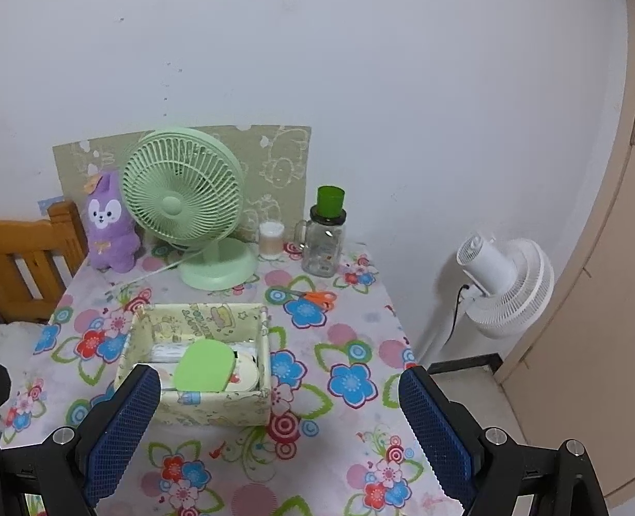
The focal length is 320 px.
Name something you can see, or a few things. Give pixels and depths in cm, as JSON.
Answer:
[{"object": "green desk fan", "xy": [186, 197], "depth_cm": 44.0}, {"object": "pale yellow patterned box", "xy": [199, 408], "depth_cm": 33.5}]

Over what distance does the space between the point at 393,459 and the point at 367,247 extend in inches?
22.16

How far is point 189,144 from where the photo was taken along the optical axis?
410 mm

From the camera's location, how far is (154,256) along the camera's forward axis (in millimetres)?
675

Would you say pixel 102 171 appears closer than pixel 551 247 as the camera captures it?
Yes

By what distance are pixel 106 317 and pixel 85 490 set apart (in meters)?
0.579

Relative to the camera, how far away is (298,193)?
28.29 inches

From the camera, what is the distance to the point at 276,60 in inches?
21.02

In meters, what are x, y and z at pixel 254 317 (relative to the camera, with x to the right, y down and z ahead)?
(-0.093, 0.088, 0.462)

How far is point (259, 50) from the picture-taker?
0.516m

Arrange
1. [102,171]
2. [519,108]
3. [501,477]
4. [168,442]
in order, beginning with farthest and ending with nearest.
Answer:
[519,108], [102,171], [168,442], [501,477]

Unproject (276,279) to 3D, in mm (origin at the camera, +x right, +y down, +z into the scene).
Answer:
(-86, 44, 656)

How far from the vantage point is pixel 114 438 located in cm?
6.6

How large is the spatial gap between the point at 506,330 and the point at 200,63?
35.98 inches

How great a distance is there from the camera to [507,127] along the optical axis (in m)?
0.684

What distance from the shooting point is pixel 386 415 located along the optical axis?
1.409 ft

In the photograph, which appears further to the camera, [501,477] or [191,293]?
[191,293]

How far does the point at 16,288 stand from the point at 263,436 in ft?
3.018
